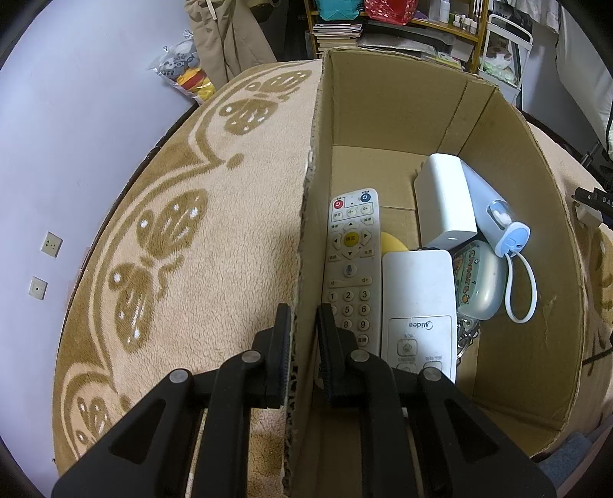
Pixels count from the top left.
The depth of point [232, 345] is 17.1 centimeters.
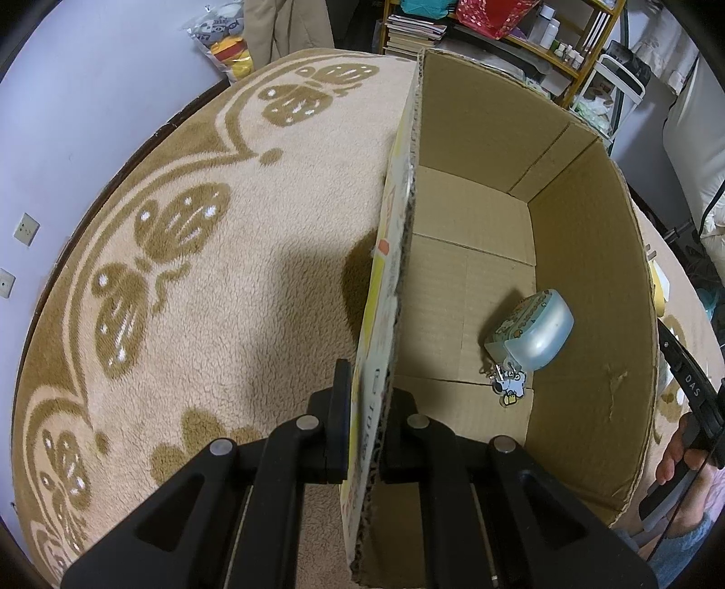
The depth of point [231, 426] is 15.6 centimeters.
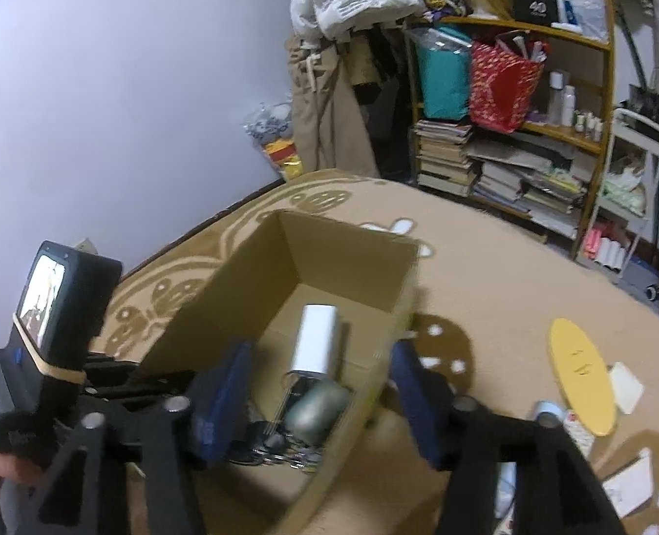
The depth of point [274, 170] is 134.9 centimeters.
